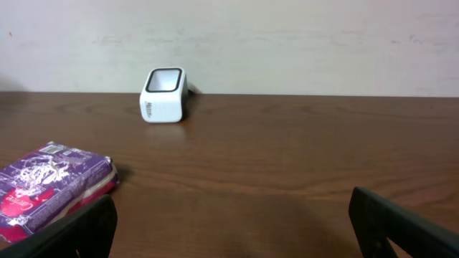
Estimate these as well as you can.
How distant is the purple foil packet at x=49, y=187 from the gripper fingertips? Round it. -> 27cm, roughly.
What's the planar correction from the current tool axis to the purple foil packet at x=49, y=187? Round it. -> Shift 21cm to the left and 10cm down.
